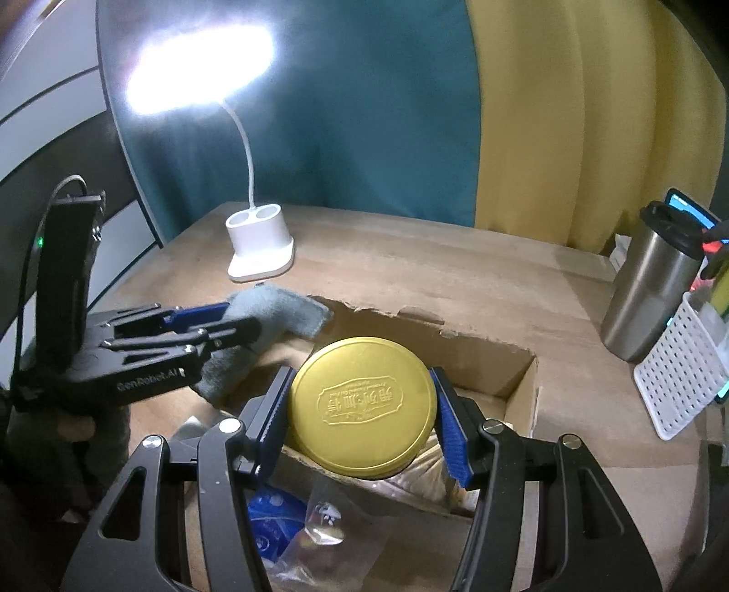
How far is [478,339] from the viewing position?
188 millimetres

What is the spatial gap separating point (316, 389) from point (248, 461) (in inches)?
1.67

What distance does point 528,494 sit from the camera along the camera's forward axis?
0.151m

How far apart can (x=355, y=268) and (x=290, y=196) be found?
0.282 meters

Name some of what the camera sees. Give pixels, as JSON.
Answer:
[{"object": "steel tumbler", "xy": [652, 296]}]

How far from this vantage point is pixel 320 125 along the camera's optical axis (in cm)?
40.4

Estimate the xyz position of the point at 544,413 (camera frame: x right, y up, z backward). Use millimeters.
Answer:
(167, -105, -199)

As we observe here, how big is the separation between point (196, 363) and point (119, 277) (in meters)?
0.607

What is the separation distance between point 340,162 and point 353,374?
0.436 meters

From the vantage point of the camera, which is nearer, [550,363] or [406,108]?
[550,363]

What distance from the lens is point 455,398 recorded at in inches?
3.62

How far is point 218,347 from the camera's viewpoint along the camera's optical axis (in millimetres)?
162

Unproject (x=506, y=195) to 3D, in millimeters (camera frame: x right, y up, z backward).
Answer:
(222, 157, -365)

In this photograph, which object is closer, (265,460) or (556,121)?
(265,460)

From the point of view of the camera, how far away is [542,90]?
217 mm

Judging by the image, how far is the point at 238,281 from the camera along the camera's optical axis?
0.392m

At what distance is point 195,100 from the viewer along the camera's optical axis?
425mm

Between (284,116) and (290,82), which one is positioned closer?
(290,82)
